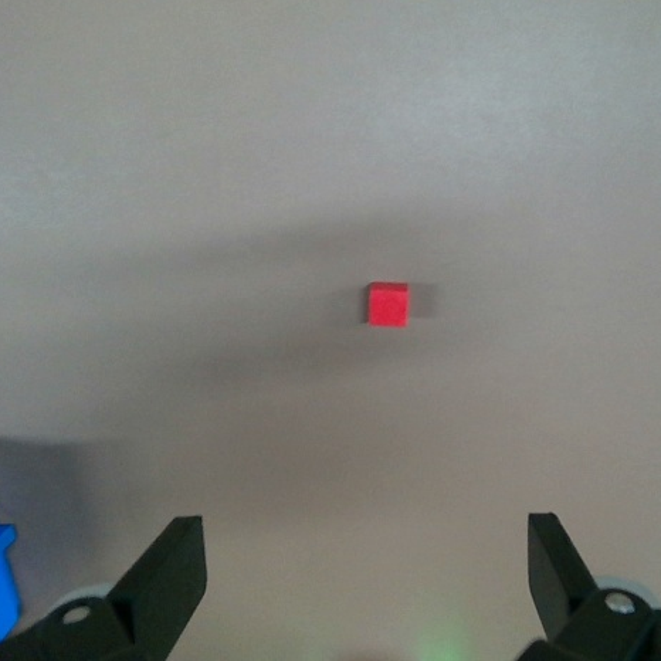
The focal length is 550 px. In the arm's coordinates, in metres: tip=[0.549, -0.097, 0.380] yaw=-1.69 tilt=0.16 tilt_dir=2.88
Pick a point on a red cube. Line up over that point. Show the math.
Red cube: at (389, 298)
Where the gripper would land: (396, 277)
Error right in the image ≈ -0.006 m
Error up in the image ≈ -0.014 m
Image right, in the arm's axes = (cos(yaw), sin(yaw)) = (cos(-1.69), sin(-1.69)) = (-0.119, -0.993)
Image up, in the arm's axes = (-sin(yaw), cos(yaw)) = (0.993, -0.119)
Move = error right · image right + error up · image up = -0.006 · (-0.119, -0.993) + (-0.014) · (0.993, -0.119) = (-0.013, 0.008) m
New position = tip + move = (0.549, -0.097) + (-0.013, 0.008) = (0.536, -0.089) m
Length of the move = √((-0.013)² + 0.008²) = 0.015 m
Lined up to begin with (within 0.02 m)? 0.015 < 0.02, so yes
